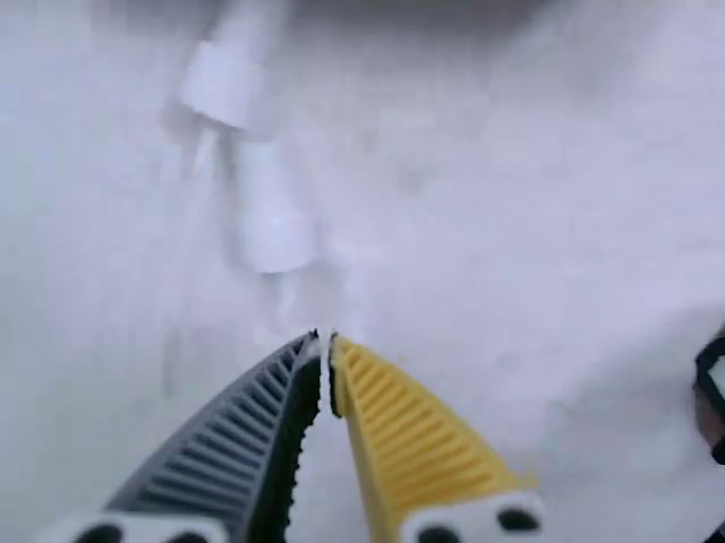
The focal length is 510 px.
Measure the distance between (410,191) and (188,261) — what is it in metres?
0.082

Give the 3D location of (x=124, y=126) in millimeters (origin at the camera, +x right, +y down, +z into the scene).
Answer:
(-76, -46, 162)

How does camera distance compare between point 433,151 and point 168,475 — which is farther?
point 433,151

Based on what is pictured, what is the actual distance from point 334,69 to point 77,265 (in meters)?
0.110

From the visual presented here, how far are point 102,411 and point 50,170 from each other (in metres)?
0.095

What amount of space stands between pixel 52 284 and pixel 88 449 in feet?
0.243

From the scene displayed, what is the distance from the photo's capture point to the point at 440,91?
162 mm

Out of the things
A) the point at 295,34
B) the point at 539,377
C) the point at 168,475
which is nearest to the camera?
the point at 168,475

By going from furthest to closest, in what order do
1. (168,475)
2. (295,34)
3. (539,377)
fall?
1. (539,377)
2. (295,34)
3. (168,475)

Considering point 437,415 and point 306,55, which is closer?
point 437,415

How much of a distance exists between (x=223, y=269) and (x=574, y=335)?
0.138m

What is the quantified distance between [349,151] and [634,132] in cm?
9.5

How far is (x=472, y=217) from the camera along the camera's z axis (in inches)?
7.09

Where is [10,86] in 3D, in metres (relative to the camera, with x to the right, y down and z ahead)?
(-0.108, -0.057, 0.156)

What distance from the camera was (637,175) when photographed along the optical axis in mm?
177

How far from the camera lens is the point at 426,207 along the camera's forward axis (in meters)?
0.178

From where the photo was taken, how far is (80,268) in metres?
0.179

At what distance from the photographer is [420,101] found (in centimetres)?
16.3

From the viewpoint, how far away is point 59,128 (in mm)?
161

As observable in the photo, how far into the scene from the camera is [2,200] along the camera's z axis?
6.63 inches

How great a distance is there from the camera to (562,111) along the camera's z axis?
0.548ft

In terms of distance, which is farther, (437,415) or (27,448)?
(27,448)

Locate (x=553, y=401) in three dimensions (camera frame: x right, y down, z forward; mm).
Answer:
(80, 54, 216)
